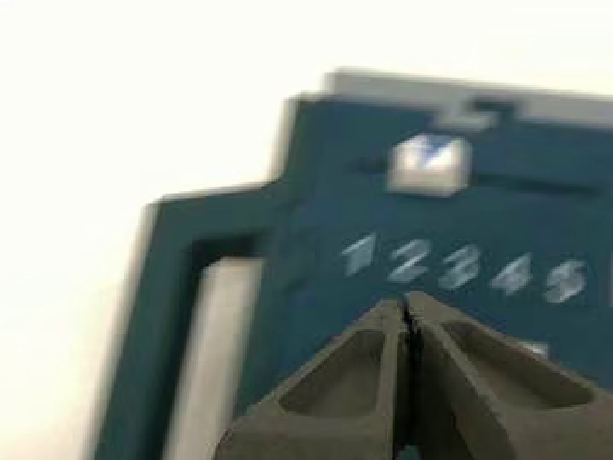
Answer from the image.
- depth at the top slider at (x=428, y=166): 21.2 cm.
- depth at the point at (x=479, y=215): 21.7 cm.
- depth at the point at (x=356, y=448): 8.1 cm.
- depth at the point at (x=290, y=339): 21.5 cm.
